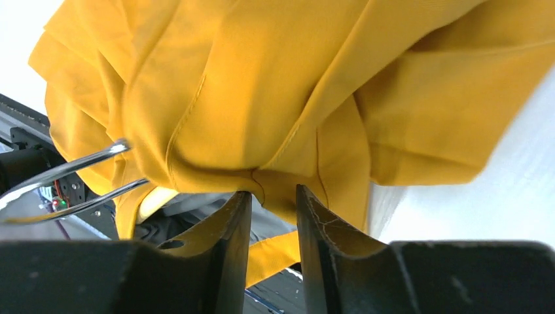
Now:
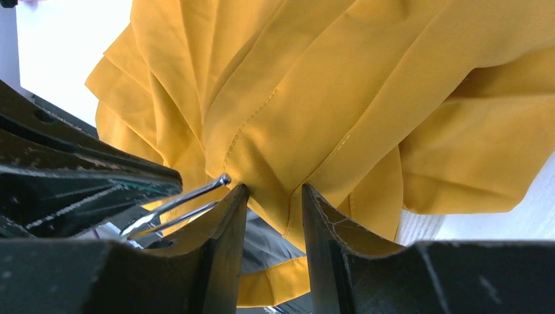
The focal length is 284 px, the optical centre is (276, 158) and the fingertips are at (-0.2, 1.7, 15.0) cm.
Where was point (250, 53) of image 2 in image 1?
[172, 24]
